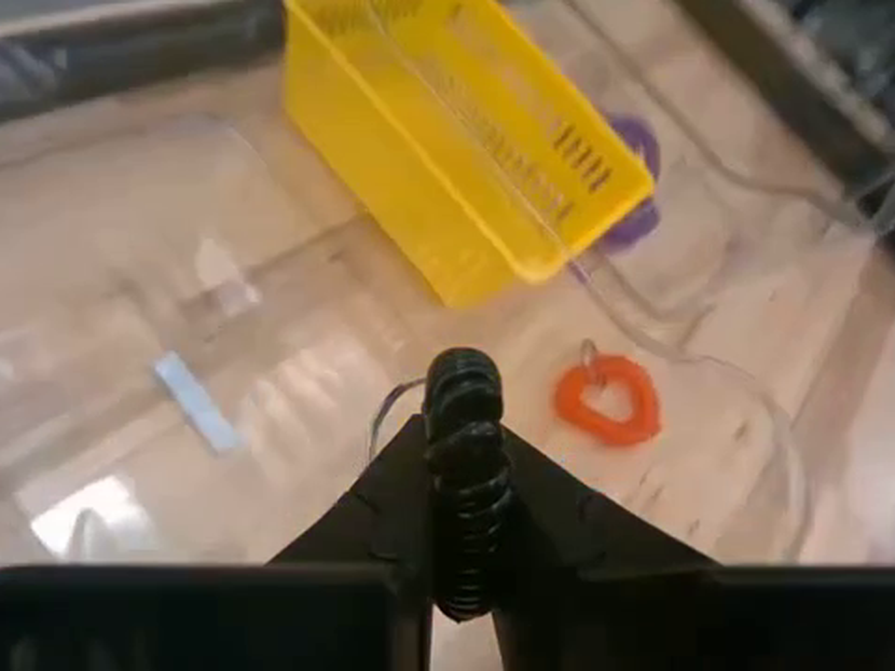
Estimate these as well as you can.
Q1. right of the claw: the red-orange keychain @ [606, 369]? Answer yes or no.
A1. Yes

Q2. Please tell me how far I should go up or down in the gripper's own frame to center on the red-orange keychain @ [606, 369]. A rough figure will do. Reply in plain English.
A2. The up/down offset of the red-orange keychain @ [606, 369] from the tool axis, in the end effector's frame, is 6 cm down.

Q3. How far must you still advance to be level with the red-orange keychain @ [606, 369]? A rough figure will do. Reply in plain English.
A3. Moving straight along its axis, the tool tip reaches the level of the red-orange keychain @ [606, 369] after 17 cm.

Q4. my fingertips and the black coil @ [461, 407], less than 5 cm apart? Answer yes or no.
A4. Yes

